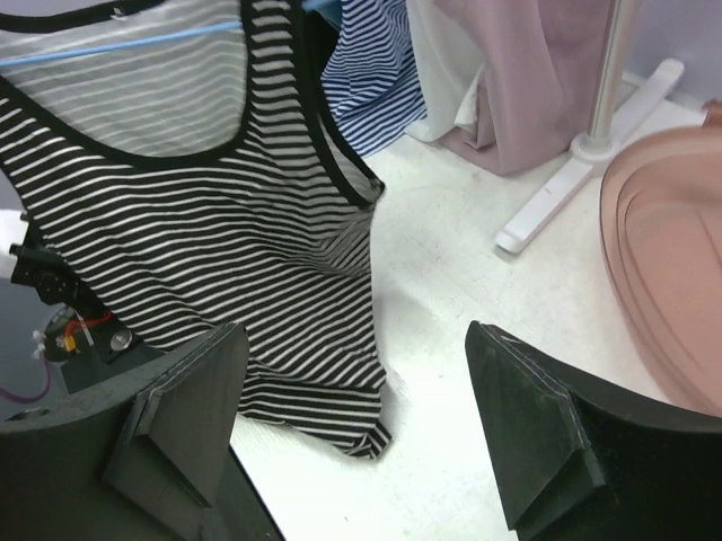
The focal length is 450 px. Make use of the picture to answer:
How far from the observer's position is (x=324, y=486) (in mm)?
431

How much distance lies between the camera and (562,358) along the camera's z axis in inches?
17.42

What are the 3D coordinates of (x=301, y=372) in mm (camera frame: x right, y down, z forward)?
(-55, 100, 427)

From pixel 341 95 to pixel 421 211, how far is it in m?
0.220

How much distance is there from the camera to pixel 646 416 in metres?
0.069

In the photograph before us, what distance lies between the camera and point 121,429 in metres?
0.073

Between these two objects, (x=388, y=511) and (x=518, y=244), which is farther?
(x=518, y=244)

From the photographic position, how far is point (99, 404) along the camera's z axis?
0.077 metres

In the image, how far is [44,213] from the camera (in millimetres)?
328

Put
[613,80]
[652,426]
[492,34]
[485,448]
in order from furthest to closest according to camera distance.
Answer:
1. [613,80]
2. [485,448]
3. [492,34]
4. [652,426]

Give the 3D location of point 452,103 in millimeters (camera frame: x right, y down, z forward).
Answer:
(120, -211, 562)

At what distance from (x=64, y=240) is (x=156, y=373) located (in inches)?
12.16

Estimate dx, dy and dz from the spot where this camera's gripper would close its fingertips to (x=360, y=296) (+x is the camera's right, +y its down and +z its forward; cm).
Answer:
(0.5, 1.0, 30.9)

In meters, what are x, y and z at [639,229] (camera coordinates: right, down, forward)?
(0.302, -0.043, 0.473)

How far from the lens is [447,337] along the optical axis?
48.2 cm

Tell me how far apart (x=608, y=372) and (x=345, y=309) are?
0.263m

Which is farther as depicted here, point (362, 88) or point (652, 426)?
point (362, 88)

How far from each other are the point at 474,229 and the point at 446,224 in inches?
1.39

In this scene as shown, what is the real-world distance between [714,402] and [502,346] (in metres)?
0.296

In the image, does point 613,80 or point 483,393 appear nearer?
point 483,393

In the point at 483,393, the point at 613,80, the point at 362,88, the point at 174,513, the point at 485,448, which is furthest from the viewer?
the point at 362,88

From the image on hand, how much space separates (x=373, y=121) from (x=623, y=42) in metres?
0.327

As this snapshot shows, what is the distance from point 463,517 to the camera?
0.390 m

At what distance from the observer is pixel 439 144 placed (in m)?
0.632

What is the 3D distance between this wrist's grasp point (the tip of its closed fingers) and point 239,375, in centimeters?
4.0

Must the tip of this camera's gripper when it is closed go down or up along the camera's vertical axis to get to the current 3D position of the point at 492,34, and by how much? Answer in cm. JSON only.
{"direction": "up", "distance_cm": 22.5}

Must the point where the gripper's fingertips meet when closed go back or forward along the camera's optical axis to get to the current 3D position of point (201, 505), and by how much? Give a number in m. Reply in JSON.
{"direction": "back", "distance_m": 0.040}
